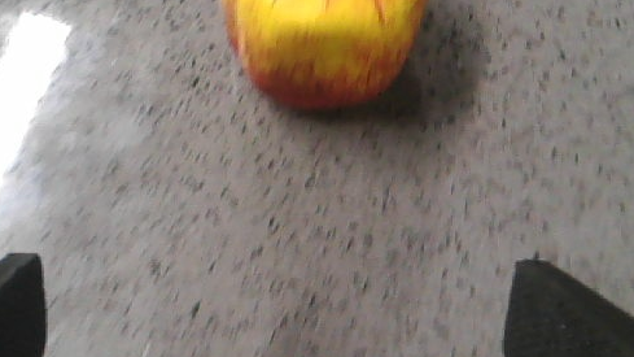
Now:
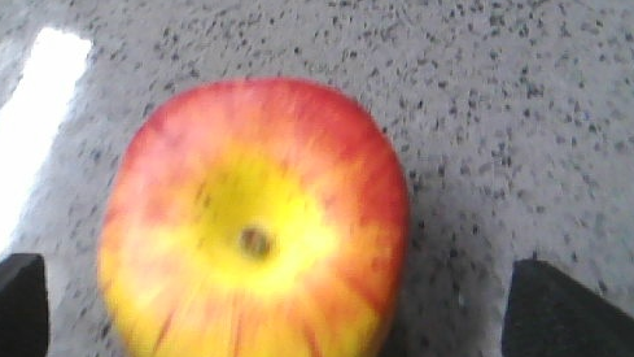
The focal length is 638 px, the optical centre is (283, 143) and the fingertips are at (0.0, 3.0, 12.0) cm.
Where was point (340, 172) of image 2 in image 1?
out of view
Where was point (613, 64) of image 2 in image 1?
out of view
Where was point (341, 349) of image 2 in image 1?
[394, 6]
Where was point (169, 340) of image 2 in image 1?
out of view
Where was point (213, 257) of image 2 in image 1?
out of view
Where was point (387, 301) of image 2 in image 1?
out of view
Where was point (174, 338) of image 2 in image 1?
out of view
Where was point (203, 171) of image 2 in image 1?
out of view
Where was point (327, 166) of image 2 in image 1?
out of view
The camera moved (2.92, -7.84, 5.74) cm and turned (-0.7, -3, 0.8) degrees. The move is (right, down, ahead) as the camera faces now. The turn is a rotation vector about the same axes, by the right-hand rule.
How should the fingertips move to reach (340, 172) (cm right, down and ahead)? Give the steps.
Match in image 1: out of view, so can't triangulate
Estimated depth ≈ 12.5 cm
Right of the camera = (x - centre x) × depth / focal length = (340 - 283) × 12.5 / 638 = 1.1 cm
Down from the camera = (y - centre y) × depth / focal length = (172 - 143) × 12.5 / 638 = 0.6 cm
Offset = (right, down, depth) - fingertips = (1.1, 0.6, 12.5) - (0.0, 3.0, 12.0) = (1.1, -2.4, 0.5) cm
Is that point where the fingertips would close? no
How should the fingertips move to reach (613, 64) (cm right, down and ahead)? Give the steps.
Match in image 1: out of view, so can't triangulate
Estimated depth ≈ 19.9 cm
Right of the camera = (x - centre x) × depth / focal length = (613 - 283) × 19.9 / 638 = 10.3 cm
Down from the camera = (y - centre y) × depth / focal length = (64 - 143) × 19.9 / 638 = -2.5 cm
Offset = (right, down, depth) - fingertips = (10.3, -2.5, 19.9) - (0.0, 3.0, 12.0) = (10.3, -5.5, 7.9) cm
Is that point where the fingertips would close? no
